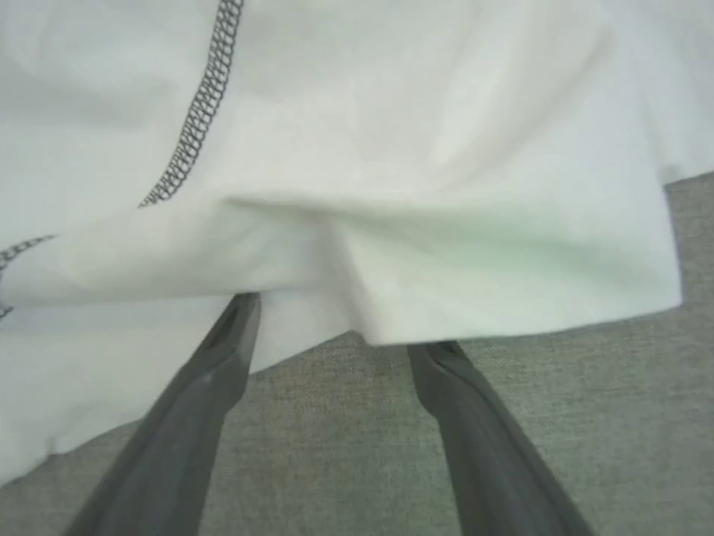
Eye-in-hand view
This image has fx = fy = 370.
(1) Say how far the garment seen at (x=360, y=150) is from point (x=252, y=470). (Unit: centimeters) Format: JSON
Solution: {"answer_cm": 9.4}
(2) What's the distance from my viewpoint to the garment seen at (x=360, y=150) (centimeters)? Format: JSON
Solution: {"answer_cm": 10.3}
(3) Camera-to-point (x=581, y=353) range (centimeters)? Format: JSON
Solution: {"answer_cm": 10.5}
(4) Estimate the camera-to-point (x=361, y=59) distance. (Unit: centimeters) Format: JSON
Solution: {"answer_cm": 10.2}
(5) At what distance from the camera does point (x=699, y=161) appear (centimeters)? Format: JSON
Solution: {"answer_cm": 10.9}
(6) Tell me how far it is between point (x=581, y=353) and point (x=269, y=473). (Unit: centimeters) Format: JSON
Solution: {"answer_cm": 9.1}
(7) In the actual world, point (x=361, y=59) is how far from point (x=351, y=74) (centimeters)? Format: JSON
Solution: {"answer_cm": 0.5}
